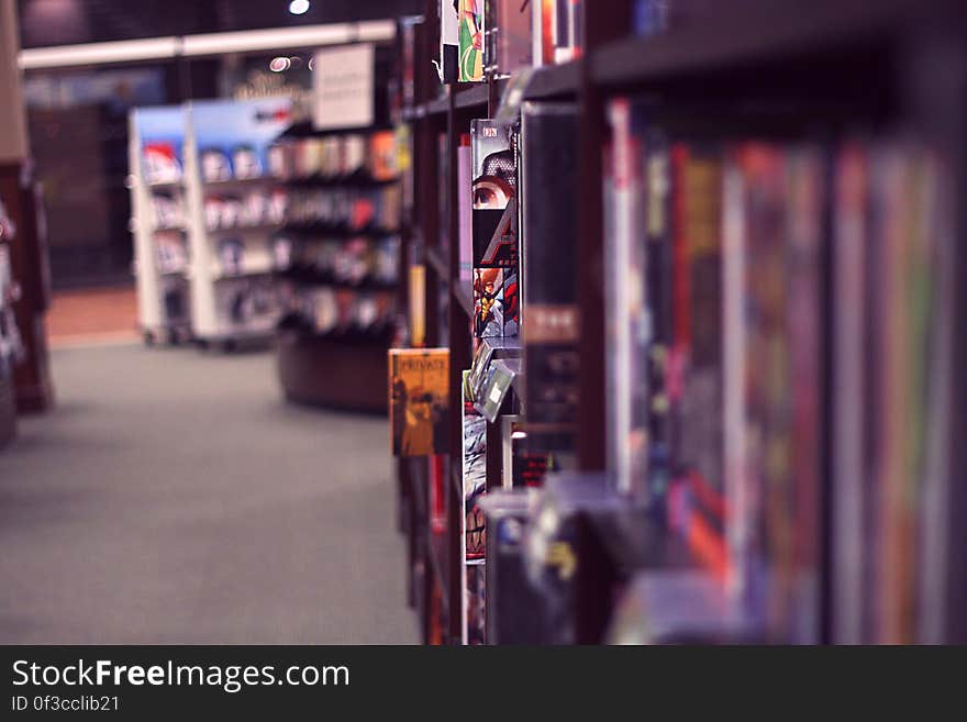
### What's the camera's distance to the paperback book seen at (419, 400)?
roughly 132.2 in

